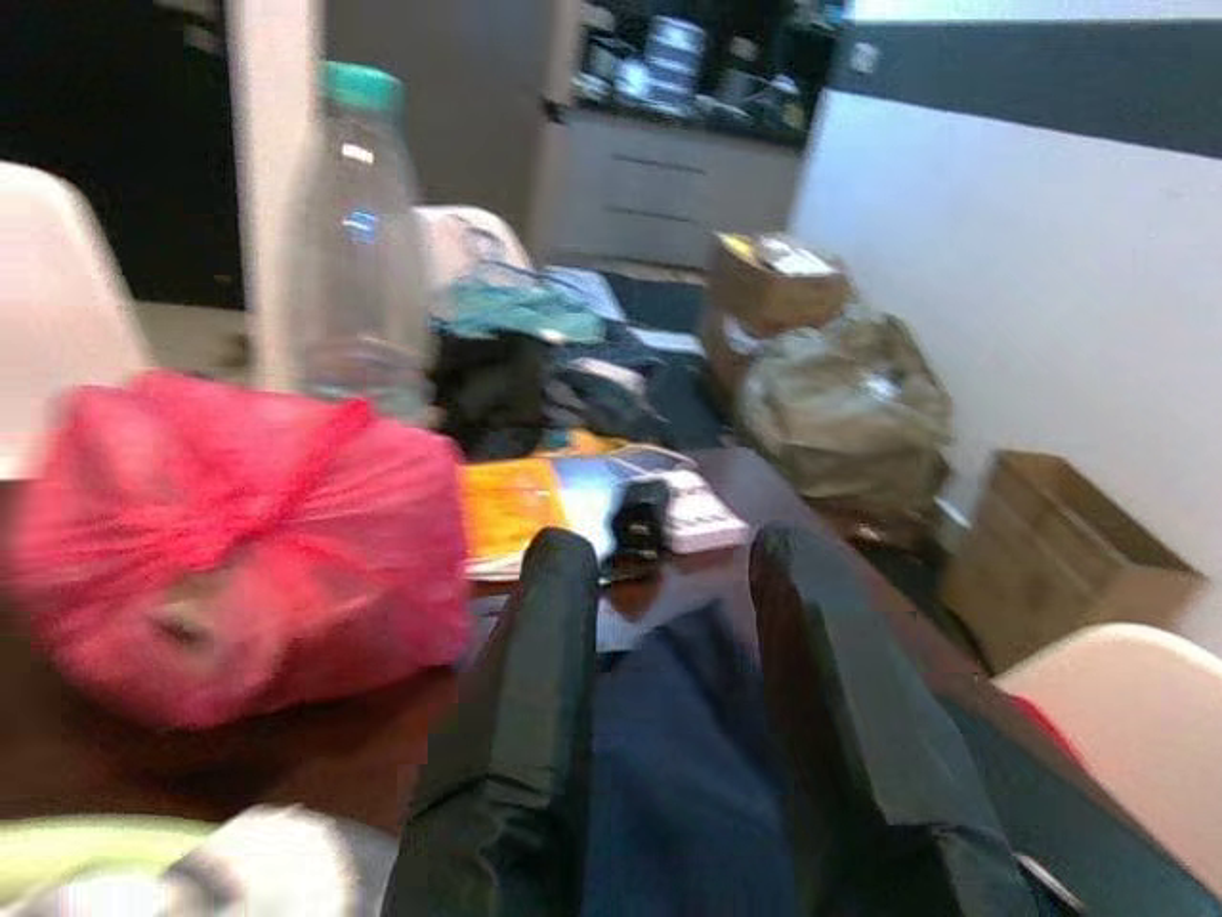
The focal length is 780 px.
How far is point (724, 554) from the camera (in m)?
0.56
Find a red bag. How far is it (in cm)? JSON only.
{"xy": [235, 553], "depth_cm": 31.6}
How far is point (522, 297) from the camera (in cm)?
118.7
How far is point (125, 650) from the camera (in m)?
0.29
